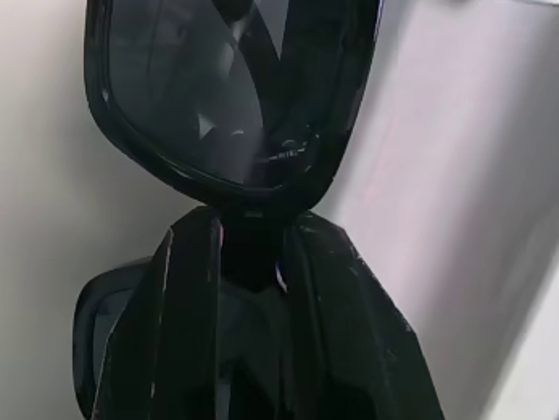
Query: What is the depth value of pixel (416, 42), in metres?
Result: Its depth is about 0.221m.
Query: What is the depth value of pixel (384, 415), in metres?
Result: Its depth is about 0.078m.
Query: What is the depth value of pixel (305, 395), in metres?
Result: Its depth is about 0.087m.
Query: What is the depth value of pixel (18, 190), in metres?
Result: Its depth is about 0.181m.
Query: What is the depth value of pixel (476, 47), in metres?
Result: Its depth is about 0.231m.
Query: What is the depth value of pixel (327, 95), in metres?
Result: Its depth is about 0.113m.
